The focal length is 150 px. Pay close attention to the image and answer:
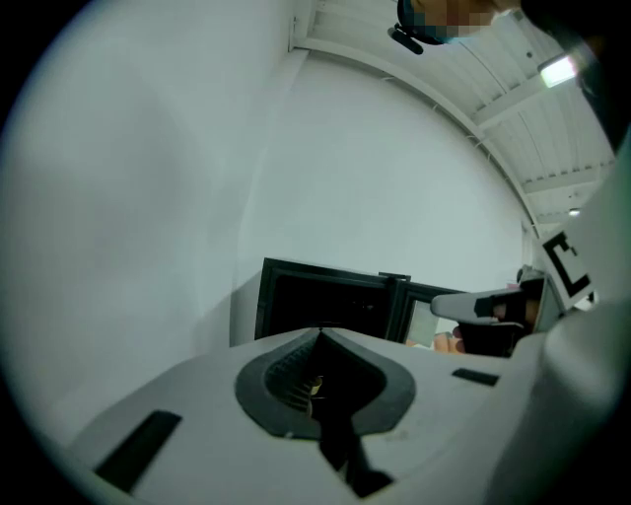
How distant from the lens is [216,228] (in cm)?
58.6

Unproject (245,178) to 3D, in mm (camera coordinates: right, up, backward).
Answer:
(-332, 352, -611)

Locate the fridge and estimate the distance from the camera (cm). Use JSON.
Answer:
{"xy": [325, 301], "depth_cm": 41.8}

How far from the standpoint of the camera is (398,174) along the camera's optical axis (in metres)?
0.782

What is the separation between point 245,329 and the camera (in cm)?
63.7

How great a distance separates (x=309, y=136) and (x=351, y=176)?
12.50 inches

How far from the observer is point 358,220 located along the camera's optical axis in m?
0.730

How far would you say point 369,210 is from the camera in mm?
742

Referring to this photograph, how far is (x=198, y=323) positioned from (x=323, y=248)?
709mm

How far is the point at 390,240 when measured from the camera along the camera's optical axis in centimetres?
76.9

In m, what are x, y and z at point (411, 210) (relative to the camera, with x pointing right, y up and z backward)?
(0.579, 0.261, -0.796)

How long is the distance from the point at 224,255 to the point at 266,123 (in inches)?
28.32

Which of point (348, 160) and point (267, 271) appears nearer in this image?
point (267, 271)

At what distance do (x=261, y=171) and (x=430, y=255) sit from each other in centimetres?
109.6

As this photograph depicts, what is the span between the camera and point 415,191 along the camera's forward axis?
805mm

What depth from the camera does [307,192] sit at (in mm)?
681

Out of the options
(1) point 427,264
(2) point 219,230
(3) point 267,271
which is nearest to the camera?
(3) point 267,271
